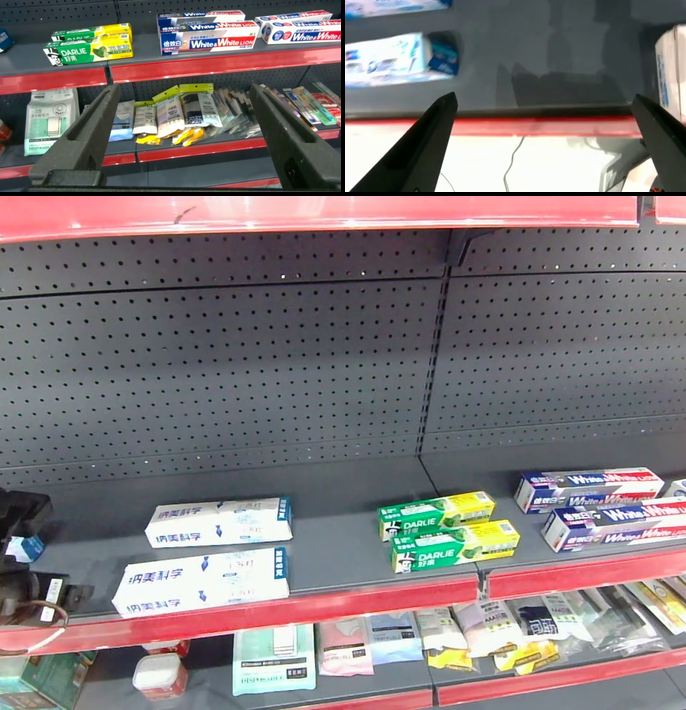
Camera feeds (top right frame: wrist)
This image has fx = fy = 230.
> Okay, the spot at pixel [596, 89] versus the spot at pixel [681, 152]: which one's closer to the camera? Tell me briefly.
That's the spot at pixel [681, 152].
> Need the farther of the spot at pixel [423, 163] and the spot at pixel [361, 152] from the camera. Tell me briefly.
The spot at pixel [361, 152] is deeper.
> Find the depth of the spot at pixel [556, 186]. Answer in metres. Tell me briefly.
Roughly 1.024 metres.
